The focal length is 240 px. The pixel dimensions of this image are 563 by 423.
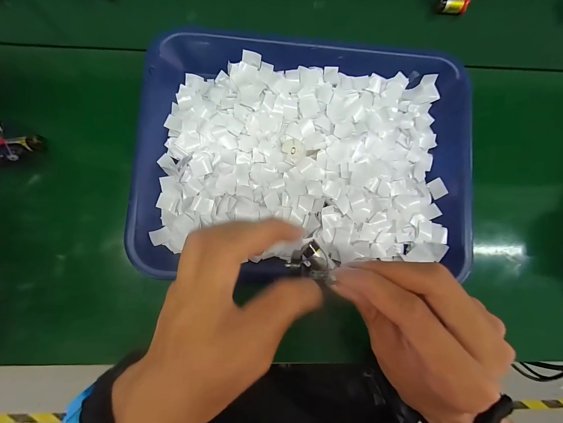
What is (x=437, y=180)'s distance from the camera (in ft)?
0.88

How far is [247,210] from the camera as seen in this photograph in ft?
0.81

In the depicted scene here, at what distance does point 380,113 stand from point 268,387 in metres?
0.33

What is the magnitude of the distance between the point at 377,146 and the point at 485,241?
15.57 inches

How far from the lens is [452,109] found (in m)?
0.27

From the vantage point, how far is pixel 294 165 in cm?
25.8

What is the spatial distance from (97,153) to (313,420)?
0.57 metres

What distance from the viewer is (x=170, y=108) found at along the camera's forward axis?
0.26 m

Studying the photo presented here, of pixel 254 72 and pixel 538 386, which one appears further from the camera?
pixel 538 386

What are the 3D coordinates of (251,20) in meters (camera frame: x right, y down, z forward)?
(-0.051, -0.320, 0.411)

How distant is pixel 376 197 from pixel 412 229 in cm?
5.3

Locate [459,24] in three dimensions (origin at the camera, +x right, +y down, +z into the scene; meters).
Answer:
(0.333, -0.349, 0.458)

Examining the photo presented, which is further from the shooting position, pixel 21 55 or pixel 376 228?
pixel 21 55

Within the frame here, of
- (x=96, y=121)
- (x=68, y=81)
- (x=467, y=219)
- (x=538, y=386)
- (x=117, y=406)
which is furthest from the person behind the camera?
(x=538, y=386)

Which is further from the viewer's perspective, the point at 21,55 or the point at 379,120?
the point at 21,55

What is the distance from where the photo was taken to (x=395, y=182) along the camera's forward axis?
0.27 m

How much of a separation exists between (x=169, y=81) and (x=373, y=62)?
0.22 meters

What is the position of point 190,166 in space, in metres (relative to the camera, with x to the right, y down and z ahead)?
(-0.091, -0.045, 0.246)

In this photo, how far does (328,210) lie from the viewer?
0.25 meters

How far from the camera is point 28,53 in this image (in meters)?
0.38

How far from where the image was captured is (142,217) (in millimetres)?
236

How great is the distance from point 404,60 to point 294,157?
0.515 ft

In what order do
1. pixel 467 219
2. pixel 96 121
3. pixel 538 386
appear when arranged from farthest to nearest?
pixel 538 386, pixel 96 121, pixel 467 219
